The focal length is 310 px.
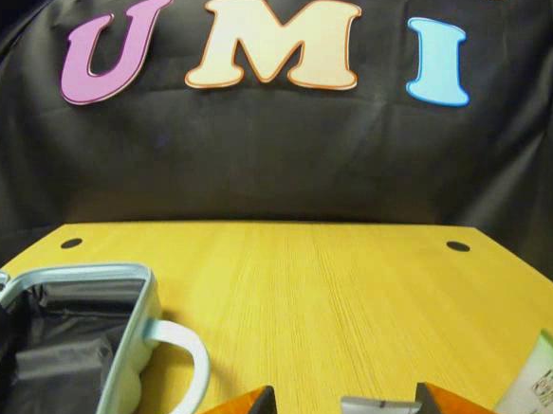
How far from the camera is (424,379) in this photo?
23.4cm

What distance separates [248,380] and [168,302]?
7.26 inches

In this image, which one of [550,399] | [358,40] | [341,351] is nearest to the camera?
[550,399]

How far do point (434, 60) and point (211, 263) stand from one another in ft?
2.19

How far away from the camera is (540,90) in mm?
540

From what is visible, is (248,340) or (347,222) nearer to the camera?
(248,340)

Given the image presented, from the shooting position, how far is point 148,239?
0.60 metres

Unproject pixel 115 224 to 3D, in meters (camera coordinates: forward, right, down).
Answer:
(0.703, -0.417, 0.026)

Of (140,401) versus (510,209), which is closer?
(140,401)

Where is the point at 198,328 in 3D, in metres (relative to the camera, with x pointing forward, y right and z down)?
(0.326, -0.099, 0.155)

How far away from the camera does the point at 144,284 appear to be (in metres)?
0.28

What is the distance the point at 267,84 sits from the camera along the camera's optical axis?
1.947 ft

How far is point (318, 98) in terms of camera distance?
1.957ft

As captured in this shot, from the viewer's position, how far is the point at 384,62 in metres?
0.56

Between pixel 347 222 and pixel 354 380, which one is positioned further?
pixel 347 222

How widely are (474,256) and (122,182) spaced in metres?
0.82

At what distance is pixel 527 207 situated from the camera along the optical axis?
0.65 metres

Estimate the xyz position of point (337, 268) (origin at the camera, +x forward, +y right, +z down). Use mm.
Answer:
(487, 100, 116)

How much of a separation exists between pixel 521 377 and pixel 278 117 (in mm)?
615

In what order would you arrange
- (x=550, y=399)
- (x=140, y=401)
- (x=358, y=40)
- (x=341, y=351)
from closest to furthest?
(x=550, y=399)
(x=140, y=401)
(x=341, y=351)
(x=358, y=40)

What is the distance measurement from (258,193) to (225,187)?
7.7 cm

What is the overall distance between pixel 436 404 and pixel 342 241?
1.672 ft

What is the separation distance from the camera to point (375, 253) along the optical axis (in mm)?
539
